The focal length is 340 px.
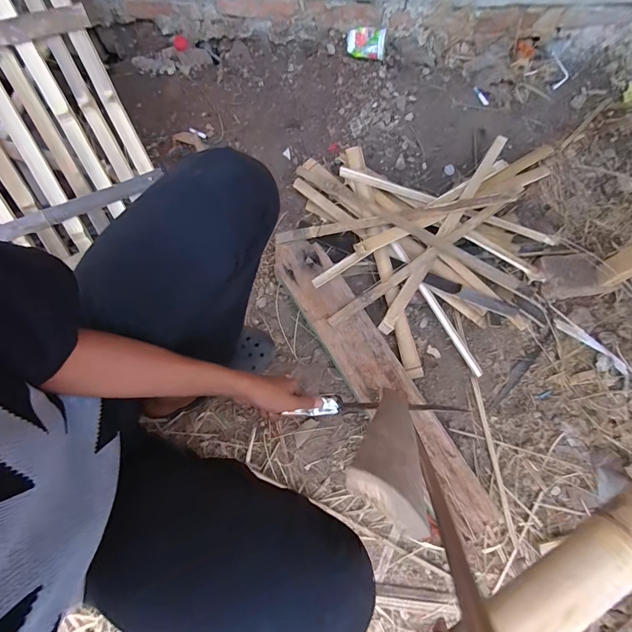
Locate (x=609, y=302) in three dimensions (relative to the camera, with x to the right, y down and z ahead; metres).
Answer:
(0.673, -0.032, 0.785)

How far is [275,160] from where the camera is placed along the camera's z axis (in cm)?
83.6

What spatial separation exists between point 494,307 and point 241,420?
569mm

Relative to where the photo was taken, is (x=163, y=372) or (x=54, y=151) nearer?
(x=163, y=372)

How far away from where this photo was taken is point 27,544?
232 millimetres

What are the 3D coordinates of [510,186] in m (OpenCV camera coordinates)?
(0.454, -0.303, 0.801)

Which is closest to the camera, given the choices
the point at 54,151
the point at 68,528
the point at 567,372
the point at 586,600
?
the point at 68,528

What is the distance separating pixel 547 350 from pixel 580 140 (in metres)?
0.54

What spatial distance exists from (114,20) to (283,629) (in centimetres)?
126.2

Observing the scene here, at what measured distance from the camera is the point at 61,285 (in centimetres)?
35.2

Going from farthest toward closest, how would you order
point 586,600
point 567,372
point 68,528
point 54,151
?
point 567,372 > point 54,151 > point 586,600 > point 68,528

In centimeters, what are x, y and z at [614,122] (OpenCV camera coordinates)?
(74.1, -47.9, 84.9)

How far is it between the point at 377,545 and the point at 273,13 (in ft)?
4.07

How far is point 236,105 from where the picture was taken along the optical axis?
2.759 ft

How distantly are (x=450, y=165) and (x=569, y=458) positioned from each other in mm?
707

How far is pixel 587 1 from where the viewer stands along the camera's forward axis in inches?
31.72

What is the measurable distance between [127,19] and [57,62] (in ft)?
1.19

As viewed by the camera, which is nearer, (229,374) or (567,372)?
(229,374)

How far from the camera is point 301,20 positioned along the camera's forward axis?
857mm

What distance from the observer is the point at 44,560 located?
0.24m

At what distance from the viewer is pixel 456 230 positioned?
0.73 m

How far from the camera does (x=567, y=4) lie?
814 millimetres

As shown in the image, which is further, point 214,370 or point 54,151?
point 54,151
